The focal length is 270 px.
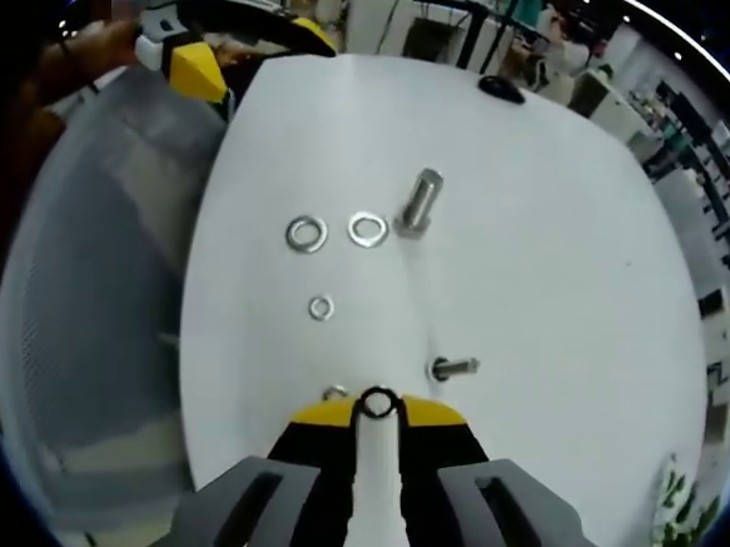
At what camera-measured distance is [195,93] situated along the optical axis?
9.4cm

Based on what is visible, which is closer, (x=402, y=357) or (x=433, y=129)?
(x=402, y=357)

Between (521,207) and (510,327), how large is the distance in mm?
152

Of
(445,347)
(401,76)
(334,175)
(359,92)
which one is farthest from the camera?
(401,76)

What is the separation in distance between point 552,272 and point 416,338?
17.9cm

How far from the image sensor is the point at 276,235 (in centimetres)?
22.3

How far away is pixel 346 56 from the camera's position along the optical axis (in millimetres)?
396

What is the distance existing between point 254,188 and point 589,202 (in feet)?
1.572

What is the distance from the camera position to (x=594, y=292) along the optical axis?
237 millimetres

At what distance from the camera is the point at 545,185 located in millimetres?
297

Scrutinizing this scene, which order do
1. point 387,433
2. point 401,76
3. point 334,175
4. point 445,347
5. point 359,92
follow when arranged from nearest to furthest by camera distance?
point 387,433, point 445,347, point 334,175, point 359,92, point 401,76

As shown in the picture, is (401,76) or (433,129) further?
(401,76)

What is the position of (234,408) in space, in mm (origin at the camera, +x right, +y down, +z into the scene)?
(-99, 100, 163)

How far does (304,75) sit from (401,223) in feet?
1.125

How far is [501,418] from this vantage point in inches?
6.94

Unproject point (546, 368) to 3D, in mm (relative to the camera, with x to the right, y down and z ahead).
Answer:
(171, 89, 196)

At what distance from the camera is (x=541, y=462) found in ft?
0.519

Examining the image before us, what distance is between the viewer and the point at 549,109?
43.5cm

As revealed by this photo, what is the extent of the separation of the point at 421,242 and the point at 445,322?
0.075 meters

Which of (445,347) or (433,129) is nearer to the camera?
(445,347)

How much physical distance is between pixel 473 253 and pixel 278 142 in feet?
0.811

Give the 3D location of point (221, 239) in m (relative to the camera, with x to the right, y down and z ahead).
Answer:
(-0.132, -0.032, 0.217)

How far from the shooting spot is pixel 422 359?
0.632 ft
